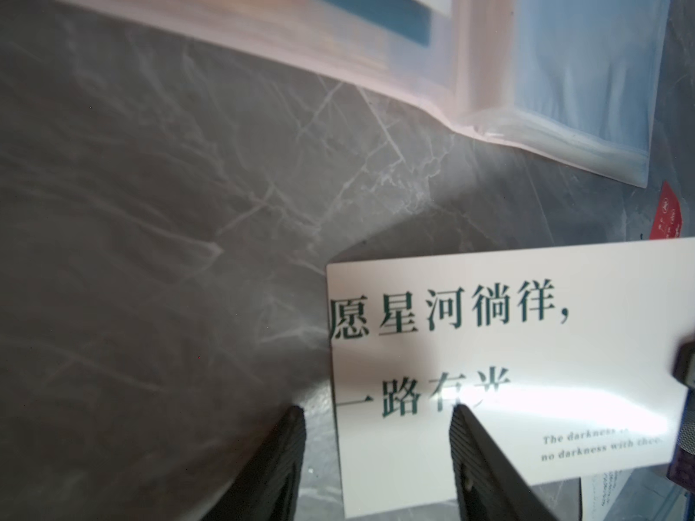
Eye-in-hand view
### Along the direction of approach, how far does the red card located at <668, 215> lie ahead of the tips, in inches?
9 inches forward.

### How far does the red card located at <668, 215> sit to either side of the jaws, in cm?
Something like 29 centimeters right.

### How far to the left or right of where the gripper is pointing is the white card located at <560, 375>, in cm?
Just about 7 centimeters right.

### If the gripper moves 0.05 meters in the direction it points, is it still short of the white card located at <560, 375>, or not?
no

